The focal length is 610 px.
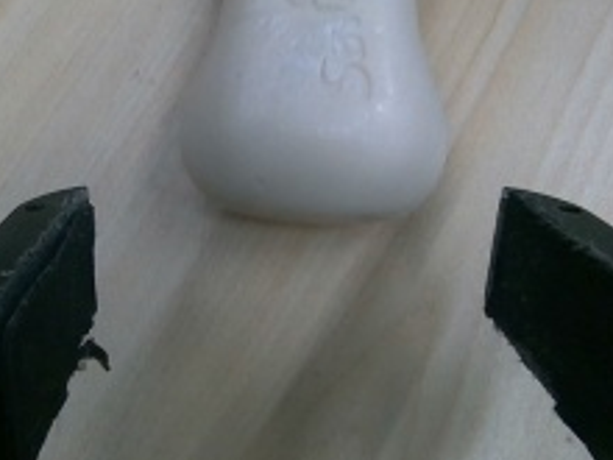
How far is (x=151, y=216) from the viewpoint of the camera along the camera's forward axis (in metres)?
0.134

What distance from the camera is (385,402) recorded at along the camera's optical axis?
13.0 cm

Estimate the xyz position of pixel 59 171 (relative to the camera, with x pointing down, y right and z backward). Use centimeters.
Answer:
(-1.3, -5.7, -13.4)

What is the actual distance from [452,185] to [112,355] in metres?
0.084

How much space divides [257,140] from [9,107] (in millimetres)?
70

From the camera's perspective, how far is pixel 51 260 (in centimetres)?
7.6

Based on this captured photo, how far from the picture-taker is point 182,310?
131 millimetres

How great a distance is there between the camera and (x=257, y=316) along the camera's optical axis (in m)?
0.132

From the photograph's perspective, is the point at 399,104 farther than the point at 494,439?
No

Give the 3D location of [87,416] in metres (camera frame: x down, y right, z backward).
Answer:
(0.039, -0.046, -0.126)

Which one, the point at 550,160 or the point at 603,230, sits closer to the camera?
the point at 603,230

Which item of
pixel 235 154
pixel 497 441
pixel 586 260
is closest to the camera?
pixel 586 260

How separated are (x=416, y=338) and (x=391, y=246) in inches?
0.79

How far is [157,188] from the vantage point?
135 mm

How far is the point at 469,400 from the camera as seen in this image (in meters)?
0.131

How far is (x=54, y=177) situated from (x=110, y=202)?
0.048 feet

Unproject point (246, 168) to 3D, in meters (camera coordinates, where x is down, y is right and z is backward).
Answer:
(-0.011, -0.011, -0.108)

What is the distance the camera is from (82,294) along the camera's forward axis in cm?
8.7

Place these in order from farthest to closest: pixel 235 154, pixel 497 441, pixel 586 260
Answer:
pixel 497 441, pixel 235 154, pixel 586 260

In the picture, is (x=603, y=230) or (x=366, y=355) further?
(x=366, y=355)

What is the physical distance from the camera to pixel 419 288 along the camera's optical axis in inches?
5.31

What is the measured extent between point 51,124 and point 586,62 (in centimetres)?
12.6

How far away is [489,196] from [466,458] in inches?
2.17
